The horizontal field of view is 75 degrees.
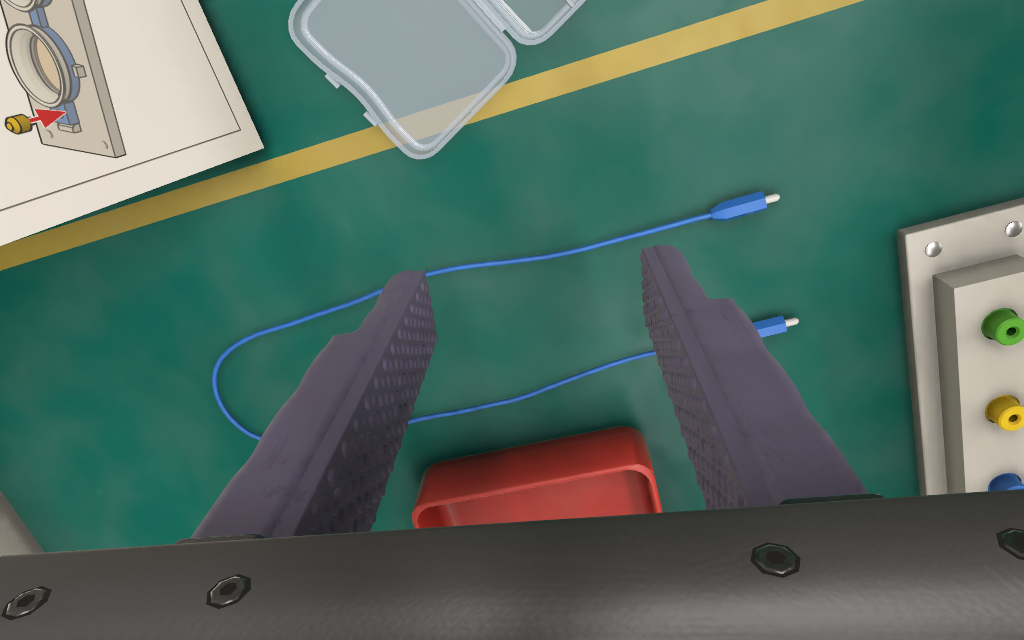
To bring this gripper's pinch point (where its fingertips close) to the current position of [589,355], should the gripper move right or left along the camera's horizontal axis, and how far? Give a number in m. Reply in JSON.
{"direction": "right", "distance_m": 0.028}

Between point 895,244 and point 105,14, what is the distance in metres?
0.306

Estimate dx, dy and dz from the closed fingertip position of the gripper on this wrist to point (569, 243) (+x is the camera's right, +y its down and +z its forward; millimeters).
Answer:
(17, -25, 76)

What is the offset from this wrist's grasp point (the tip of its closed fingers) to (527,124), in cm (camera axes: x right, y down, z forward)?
(-0.1, -7.0, 5.8)

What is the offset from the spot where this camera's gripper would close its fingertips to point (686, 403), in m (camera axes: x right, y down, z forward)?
(0.029, 0.025, -0.069)

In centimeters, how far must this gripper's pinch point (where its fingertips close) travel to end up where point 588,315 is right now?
9.3

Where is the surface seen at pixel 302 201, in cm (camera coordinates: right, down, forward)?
(-8.8, -5.0, 28.3)

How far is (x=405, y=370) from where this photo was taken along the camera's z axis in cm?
17.2

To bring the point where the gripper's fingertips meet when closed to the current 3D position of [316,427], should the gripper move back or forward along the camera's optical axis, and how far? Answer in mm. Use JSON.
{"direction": "back", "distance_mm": 83}

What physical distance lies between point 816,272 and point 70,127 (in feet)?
0.922

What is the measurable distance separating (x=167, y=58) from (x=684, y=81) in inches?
7.45

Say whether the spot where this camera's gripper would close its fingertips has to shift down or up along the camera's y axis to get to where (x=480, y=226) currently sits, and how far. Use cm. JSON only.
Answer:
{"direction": "up", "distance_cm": 3.2}

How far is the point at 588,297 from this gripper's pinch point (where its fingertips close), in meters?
0.089

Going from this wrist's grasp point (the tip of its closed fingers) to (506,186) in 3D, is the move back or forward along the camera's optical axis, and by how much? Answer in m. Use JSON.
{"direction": "forward", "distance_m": 0.068}

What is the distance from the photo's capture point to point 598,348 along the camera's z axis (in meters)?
0.303

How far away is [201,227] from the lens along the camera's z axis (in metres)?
0.289

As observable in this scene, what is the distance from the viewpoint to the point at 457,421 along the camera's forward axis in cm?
32.2

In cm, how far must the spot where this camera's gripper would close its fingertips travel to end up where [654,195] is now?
9.4

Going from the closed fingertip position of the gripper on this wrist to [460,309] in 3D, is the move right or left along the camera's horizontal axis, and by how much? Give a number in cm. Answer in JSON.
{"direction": "left", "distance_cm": 3.0}

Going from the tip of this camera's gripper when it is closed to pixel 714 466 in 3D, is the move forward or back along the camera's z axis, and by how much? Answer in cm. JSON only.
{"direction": "back", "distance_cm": 9.2}
